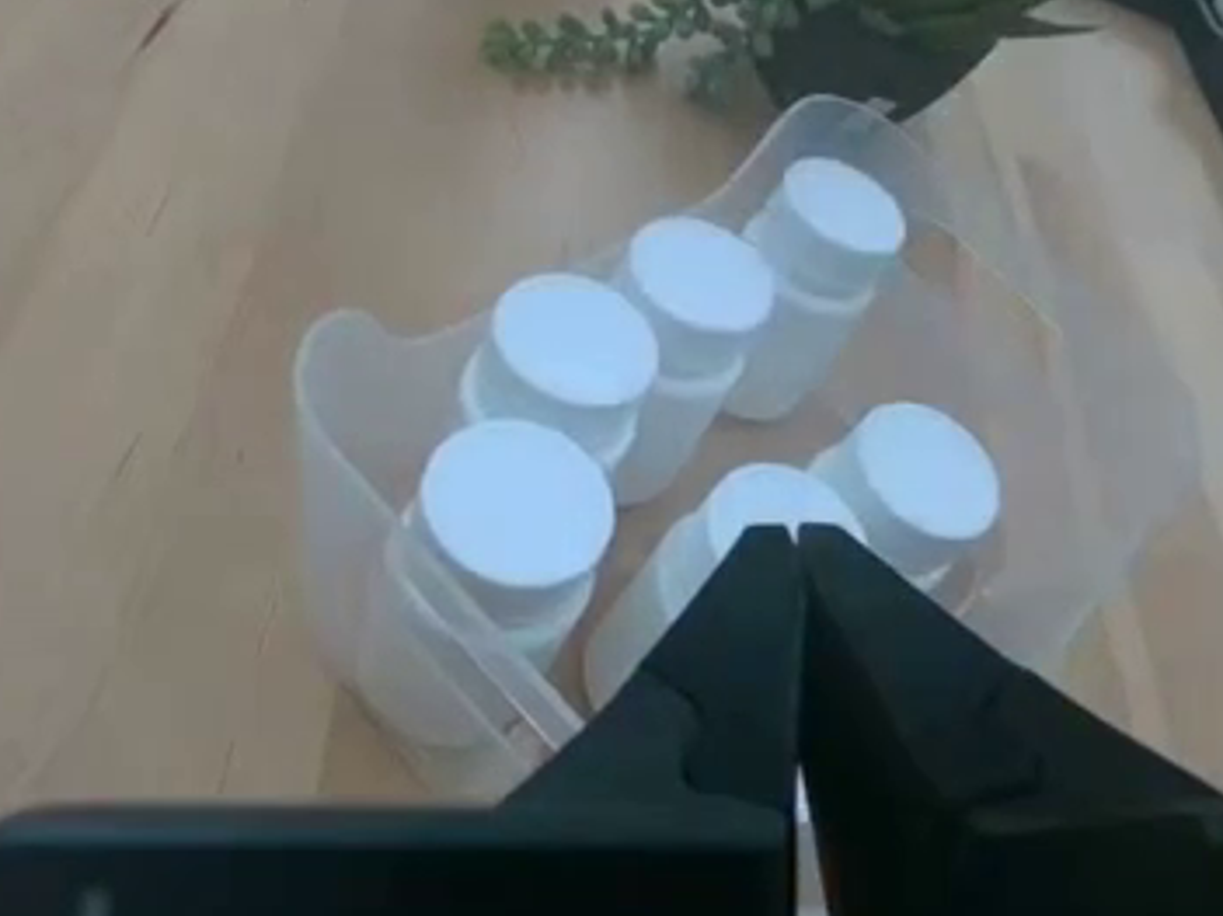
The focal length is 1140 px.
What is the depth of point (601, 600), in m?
0.28
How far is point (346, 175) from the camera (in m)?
0.34
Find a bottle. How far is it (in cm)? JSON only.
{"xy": [824, 228], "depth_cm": 28.9}
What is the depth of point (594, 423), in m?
0.23
